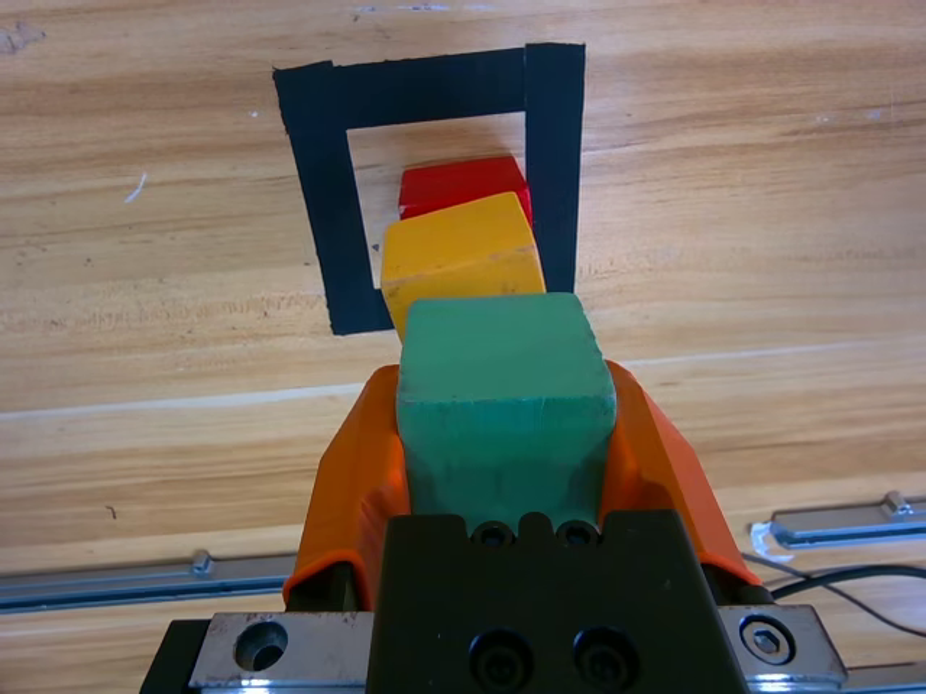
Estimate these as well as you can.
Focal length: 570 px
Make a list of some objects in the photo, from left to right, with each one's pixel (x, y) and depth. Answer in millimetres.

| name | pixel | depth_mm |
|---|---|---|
| metal rail | [203, 576] | 313 |
| black tape square | [319, 103] | 191 |
| red block | [430, 188] | 185 |
| yellow block | [485, 246] | 144 |
| metal rail | [896, 516] | 312 |

